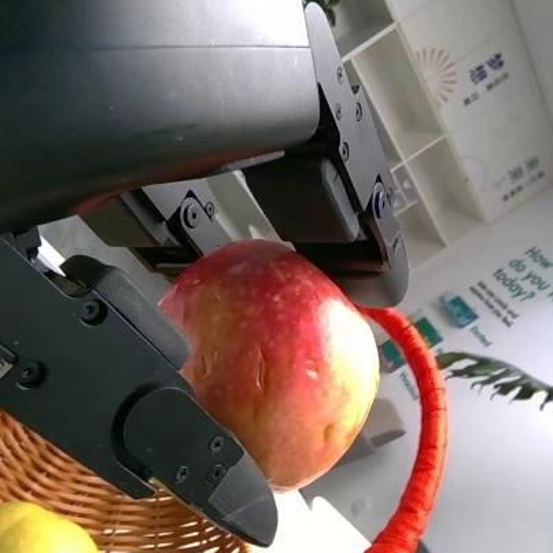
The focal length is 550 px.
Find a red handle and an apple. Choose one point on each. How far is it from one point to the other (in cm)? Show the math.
Red handle: pixel (394, 546), depth ~ 14.4 cm
Apple: pixel (281, 365), depth ~ 13.2 cm
Difference across the image ~ 5.8 cm
Depth difference = 14.4 - 13.2 = 1.2 cm
Distance = sqrt(difference across the image**2 + depth difference**2) = sqrt(5.8**2 + 1.2**2) = 5.9 cm
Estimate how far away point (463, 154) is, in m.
3.843
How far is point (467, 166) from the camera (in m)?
3.893
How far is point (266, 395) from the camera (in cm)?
13.1
